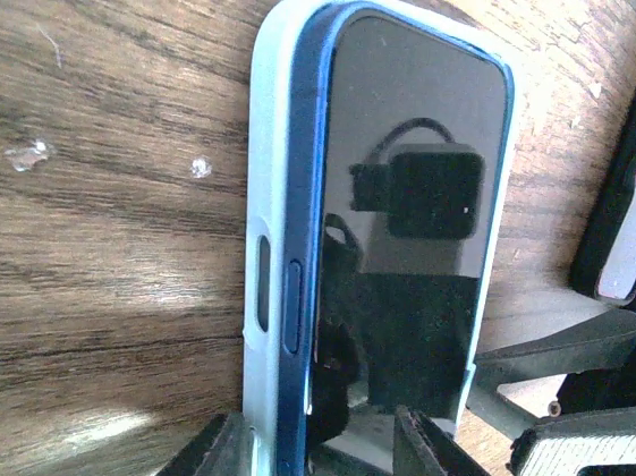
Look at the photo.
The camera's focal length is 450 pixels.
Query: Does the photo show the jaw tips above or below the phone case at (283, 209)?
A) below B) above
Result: A
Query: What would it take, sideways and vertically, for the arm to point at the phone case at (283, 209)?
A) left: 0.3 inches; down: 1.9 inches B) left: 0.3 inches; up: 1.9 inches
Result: B
